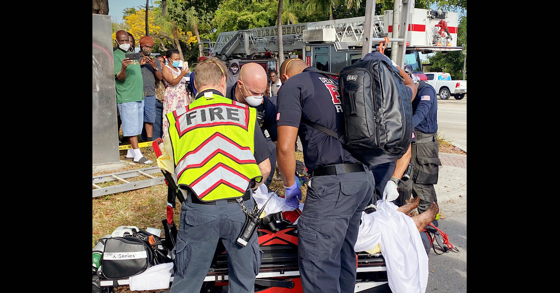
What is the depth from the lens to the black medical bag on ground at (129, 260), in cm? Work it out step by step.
Edges: (101, 259), (151, 258)
Physical size parallel to the image plane ≈ 34.8 cm
Size in the image = √((151 - 101)² + (259 - 258)²) = 50 px
Focal length ≈ 400 px
Distance = focal length · physical size / size in the image = 400 · 34.8 / 50 = 278.4 cm
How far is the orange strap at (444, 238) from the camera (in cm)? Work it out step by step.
Edges: (431, 223), (453, 250)
Physical size parallel to the image plane ≈ 36.3 cm
Size in the image = √((453 - 431)² + (250 - 223)²) = 35 px
Distance = focal length · physical size / size in the image = 400 · 36.3 / 35 = 414.9 cm
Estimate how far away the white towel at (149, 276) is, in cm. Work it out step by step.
Edges: (128, 280), (171, 274)
Physical size parallel to the image plane ≈ 29.9 cm
Size in the image = √((171 - 128)² + (280 - 274)²) = 43 px
Distance = focal length · physical size / size in the image = 400 · 29.9 / 43 = 278.1 cm
